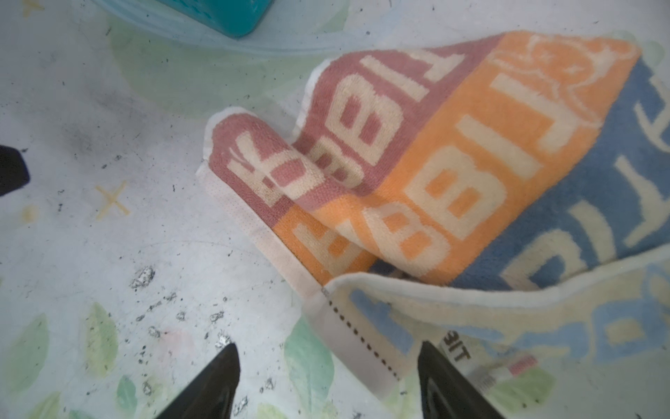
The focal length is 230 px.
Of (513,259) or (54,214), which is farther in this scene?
(54,214)

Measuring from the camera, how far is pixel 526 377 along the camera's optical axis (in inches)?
5.38

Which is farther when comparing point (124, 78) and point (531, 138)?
point (124, 78)

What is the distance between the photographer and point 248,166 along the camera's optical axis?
14.0 cm

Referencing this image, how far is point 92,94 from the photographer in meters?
0.179

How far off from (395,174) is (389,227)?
2.9cm

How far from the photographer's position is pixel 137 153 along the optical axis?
17.0 centimetres

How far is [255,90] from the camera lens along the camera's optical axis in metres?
0.171

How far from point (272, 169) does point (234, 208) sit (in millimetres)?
39

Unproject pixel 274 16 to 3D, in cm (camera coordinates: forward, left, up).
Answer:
(17.9, 4.2, 14.5)

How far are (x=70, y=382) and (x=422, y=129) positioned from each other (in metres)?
0.263

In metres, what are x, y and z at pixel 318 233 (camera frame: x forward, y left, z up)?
(0.138, 0.007, -0.008)

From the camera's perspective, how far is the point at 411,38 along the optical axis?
0.556ft

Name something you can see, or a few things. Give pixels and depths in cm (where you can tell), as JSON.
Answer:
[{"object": "cream hem", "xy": [348, 337]}, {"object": "towel", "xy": [434, 163], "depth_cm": 12.1}]

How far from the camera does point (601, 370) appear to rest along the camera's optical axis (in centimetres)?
13.5

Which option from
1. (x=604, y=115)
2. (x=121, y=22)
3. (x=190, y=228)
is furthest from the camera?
(x=121, y=22)

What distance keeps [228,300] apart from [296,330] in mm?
48

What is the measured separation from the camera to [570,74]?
11.7 centimetres
